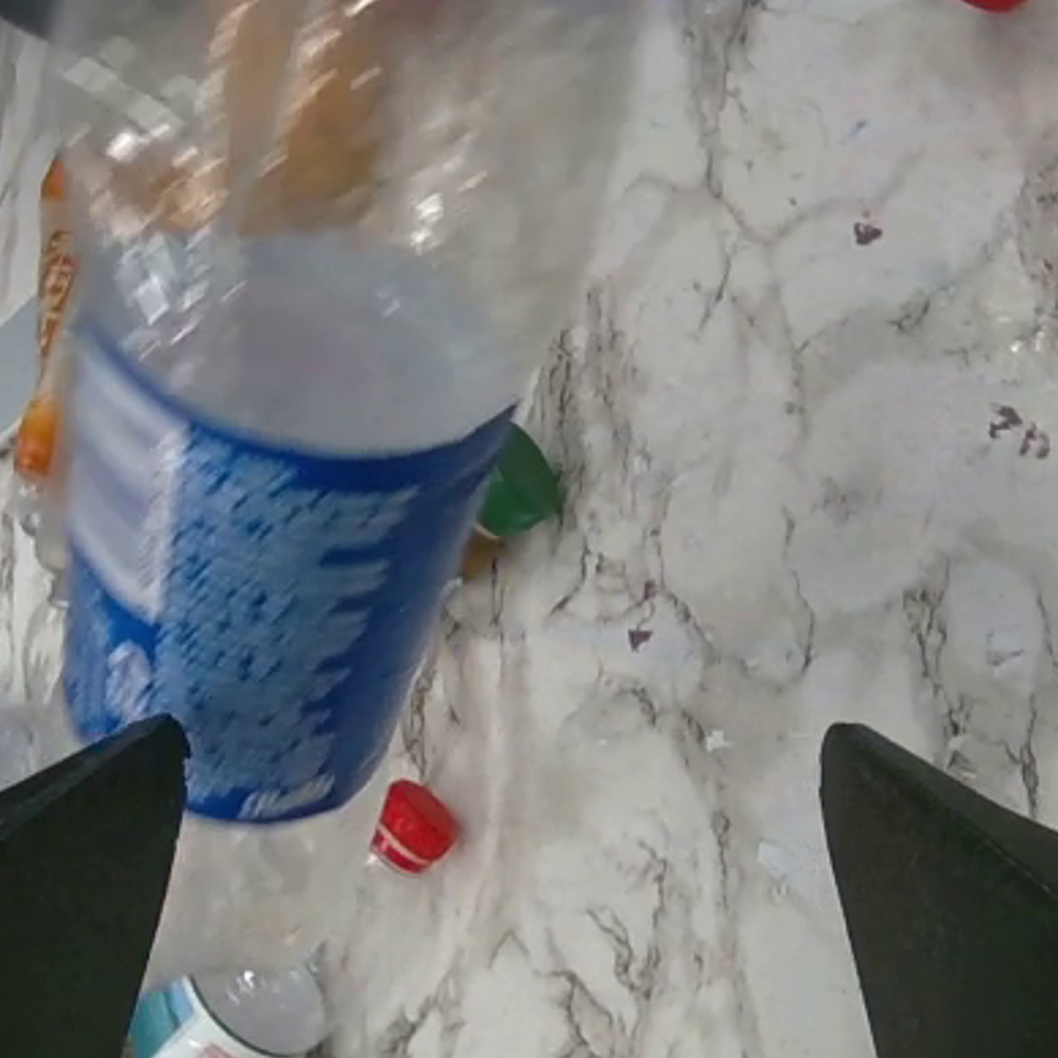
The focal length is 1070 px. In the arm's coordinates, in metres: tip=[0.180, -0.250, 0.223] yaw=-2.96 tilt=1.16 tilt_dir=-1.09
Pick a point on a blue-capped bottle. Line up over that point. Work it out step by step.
Blue-capped bottle: pixel (338, 153)
Going straight down, the gripper lands at: (917, 786)
Offset right in the picture ≈ 0.016 m (measured in the arm's xy plane; from this camera angle, the point appears left of the landing spot)
Offset up in the picture ≈ 0.058 m
Picture right, in the arm's axes = (cos(yaw), sin(yaw)) = (cos(-2.96), sin(-2.96)) = (-0.984, -0.181)
Picture up, in the arm's axes = (-sin(yaw), cos(yaw)) = (0.181, -0.984)
Move = offset right × picture right + offset up × picture up = 0.016 × (-0.984, -0.181) + 0.058 × (0.181, -0.984) = (-0.005, -0.060) m
New position = tip + move = (0.180, -0.250) + (-0.005, -0.060) = (0.175, -0.310) m
Distance to move = √((-0.005)² + (-0.060)²) = 0.060 m
Lined up before the move (within 0.02 m)? 0.060 ≥ 0.02, so no
